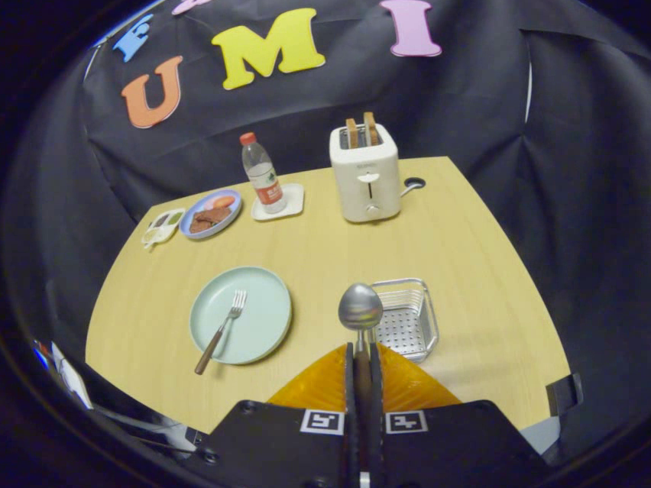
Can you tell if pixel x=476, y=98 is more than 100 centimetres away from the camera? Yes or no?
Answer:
no
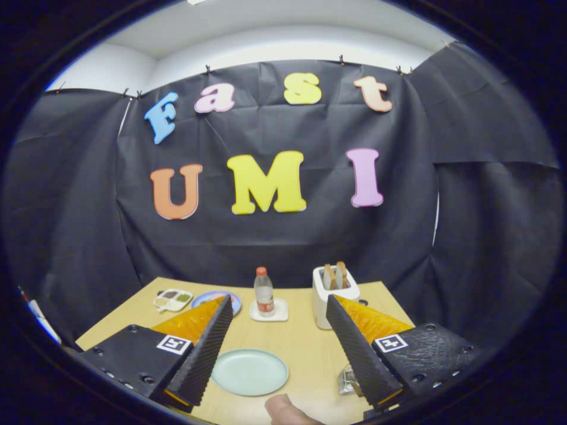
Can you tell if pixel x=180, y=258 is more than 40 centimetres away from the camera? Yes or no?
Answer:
yes
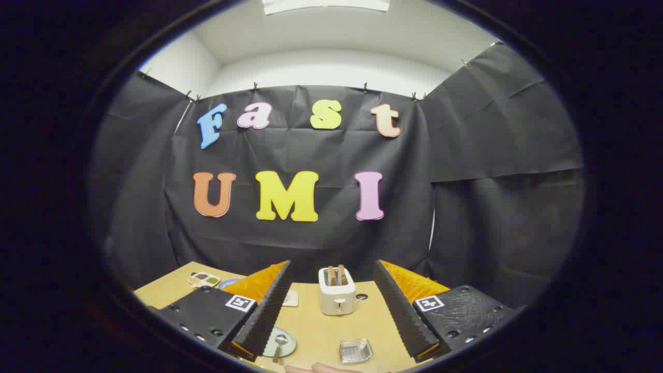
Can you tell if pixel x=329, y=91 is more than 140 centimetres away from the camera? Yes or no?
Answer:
no
